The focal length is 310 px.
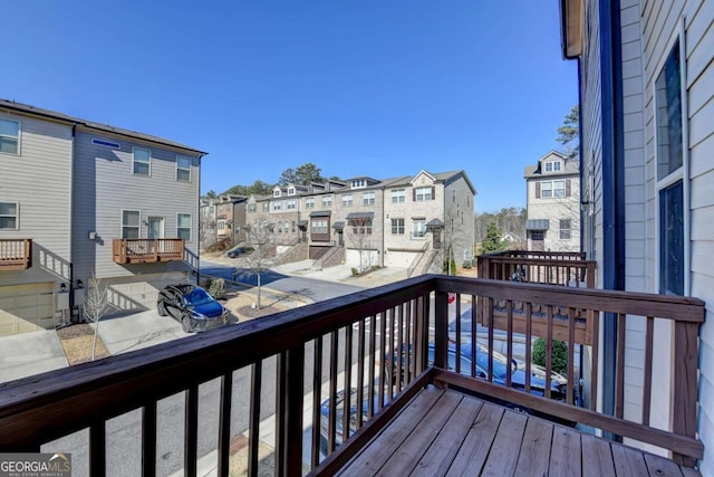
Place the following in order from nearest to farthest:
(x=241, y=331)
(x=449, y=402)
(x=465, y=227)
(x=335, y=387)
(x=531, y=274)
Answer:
(x=241, y=331), (x=335, y=387), (x=449, y=402), (x=531, y=274), (x=465, y=227)

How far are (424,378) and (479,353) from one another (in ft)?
13.1

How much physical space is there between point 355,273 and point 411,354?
1553 cm

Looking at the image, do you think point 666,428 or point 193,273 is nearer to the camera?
point 666,428

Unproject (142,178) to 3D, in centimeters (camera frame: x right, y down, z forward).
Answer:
(-731, -205, 1048)

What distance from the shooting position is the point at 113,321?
9.35 m

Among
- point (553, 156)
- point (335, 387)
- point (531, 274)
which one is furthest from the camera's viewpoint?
point (553, 156)

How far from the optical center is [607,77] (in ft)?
8.63

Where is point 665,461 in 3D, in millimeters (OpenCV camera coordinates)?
(1561, 1129, 1558)

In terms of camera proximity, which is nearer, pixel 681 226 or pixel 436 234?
pixel 681 226

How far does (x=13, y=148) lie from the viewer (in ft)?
26.9

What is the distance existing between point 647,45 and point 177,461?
21.1 feet

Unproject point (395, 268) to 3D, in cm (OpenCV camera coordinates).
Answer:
(242, 189, 1936)

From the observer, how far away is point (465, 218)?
20.5m

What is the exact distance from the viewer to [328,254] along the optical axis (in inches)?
834

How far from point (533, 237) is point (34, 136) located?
840 inches

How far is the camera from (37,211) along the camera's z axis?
855cm

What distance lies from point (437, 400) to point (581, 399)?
4835 millimetres

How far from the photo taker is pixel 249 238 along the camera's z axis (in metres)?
21.7

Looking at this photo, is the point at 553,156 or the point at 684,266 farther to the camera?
the point at 553,156

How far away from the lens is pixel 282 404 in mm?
1241

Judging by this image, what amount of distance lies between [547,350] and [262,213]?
27998 mm

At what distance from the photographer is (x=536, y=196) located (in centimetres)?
1755
